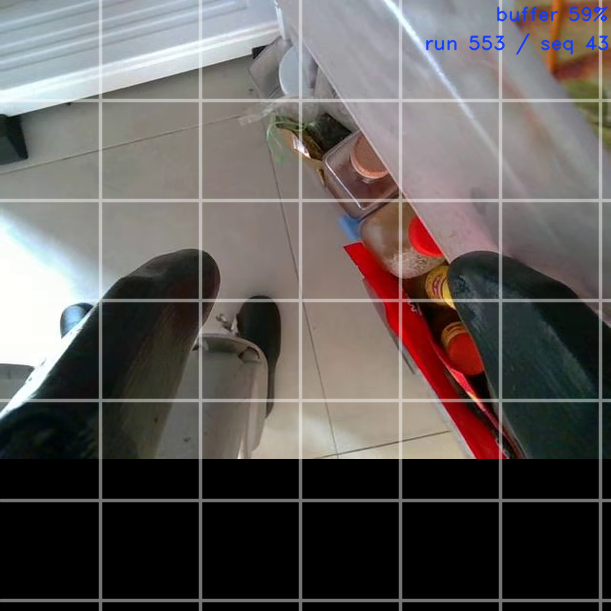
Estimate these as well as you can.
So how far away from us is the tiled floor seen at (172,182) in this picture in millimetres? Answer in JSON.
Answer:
{"value_mm": 663}
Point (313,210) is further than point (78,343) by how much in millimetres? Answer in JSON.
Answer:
{"value_mm": 588}
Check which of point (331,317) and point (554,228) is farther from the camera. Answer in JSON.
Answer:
{"value": "point (331,317)"}
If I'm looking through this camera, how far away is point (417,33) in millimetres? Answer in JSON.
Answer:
{"value_mm": 83}
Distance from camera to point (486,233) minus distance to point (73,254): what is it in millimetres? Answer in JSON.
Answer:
{"value_mm": -561}
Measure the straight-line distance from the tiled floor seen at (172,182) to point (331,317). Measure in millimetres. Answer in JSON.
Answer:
{"value_mm": 356}
